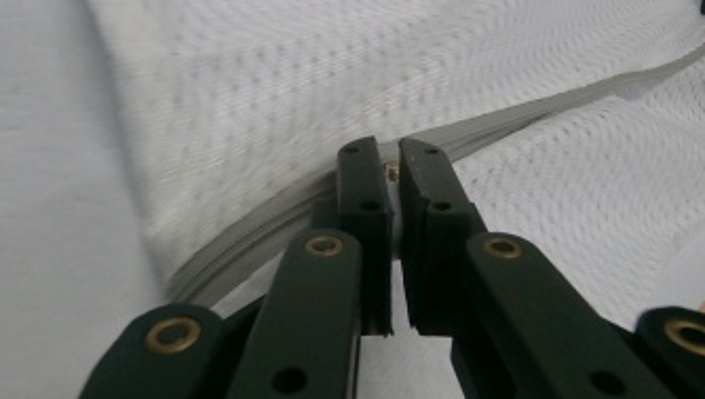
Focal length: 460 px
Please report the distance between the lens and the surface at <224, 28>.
It's 139 mm away.

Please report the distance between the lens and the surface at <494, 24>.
It's 198 mm away.

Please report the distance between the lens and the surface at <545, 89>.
It's 198 mm away.

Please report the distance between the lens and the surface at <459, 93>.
It's 175 mm away.

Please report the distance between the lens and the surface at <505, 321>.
It's 60 mm away.

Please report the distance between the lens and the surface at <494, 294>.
It's 64 mm away.

